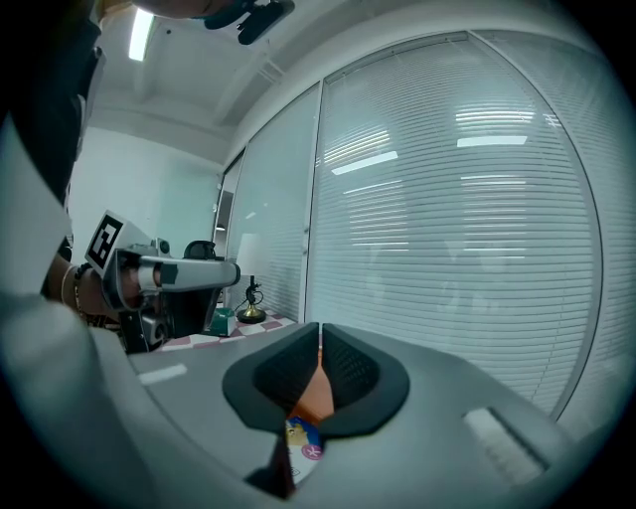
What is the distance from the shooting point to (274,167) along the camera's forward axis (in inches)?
36.13

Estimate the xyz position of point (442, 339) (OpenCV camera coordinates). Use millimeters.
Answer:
(348, 250, 314)

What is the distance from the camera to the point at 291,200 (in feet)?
2.490

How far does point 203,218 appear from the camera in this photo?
5.947 ft

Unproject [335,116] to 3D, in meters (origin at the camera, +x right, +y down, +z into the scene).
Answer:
(0.086, -0.731, 0.646)

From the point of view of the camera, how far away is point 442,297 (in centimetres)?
33.4

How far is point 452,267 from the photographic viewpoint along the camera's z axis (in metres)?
0.327

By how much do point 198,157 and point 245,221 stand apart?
1.848m

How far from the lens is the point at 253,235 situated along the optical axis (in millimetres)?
593

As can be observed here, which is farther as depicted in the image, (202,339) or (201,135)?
(201,135)

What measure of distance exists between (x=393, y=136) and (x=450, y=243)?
0.441 metres

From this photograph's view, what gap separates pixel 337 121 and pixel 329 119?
73 mm

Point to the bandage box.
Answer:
[301,439]

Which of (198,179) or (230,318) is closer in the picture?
(230,318)

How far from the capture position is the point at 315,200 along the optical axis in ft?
2.165

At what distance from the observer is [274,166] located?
0.919m

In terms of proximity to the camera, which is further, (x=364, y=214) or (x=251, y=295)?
(x=251, y=295)

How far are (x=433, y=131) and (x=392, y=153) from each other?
17.5cm
